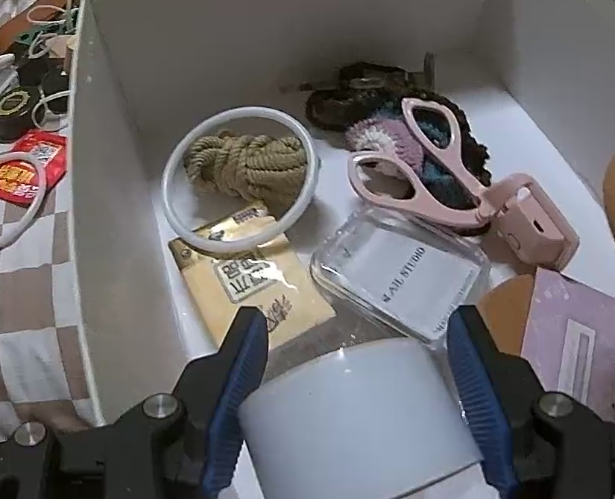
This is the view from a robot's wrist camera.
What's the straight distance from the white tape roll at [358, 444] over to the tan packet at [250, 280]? 137 mm
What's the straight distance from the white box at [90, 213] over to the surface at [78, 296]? 40 mm
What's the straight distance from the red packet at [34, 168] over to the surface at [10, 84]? 131 mm
